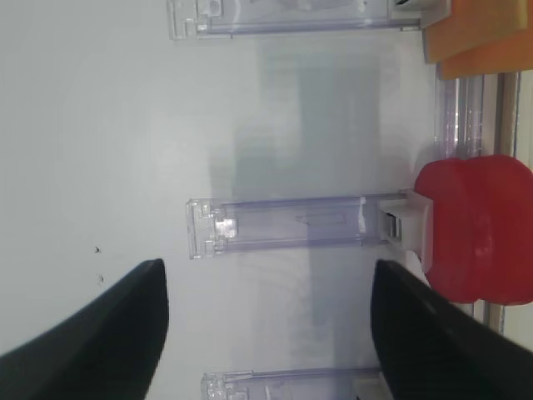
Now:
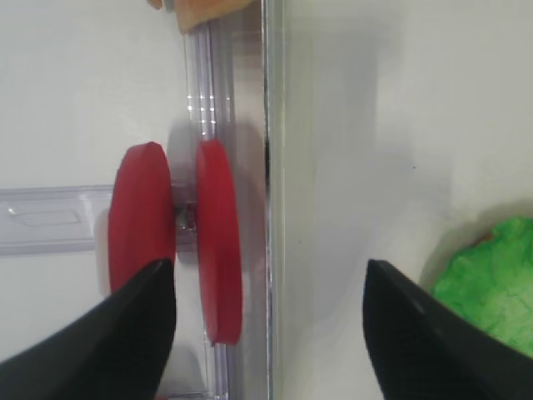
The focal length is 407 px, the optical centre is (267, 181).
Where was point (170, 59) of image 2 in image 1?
[424, 99]
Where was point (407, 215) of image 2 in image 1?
out of view
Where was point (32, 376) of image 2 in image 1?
on the gripper
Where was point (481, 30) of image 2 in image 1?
out of view
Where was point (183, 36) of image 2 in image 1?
[435, 82]
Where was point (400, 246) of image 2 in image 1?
out of view
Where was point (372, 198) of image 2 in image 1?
out of view
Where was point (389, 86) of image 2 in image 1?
out of view
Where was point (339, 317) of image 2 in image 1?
out of view
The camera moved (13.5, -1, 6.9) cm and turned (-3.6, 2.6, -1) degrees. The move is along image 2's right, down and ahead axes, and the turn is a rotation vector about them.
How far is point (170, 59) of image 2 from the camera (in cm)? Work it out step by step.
Same point in image 1: (424, 99)
Lens distortion: small
With the camera's turn undone = (424, 99) rotated by (3.6, -2.6, 1) degrees = (407, 76)
Shift in x = 407 − 170 = 237 px
Pixels from centre = 407 − 267 = 140 px
Depth = (focal length × move right − pixels from centre × move ahead) / shift = (407 × 13.5 − 140 × 6.9) / 237 = (5494.5 − 966) / 237 = 4528.5 / 237 = 19.1 cm
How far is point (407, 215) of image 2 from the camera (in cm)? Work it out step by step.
Same point in image 1: out of view, so can't triangulate
Depth ≈ 21.9 cm
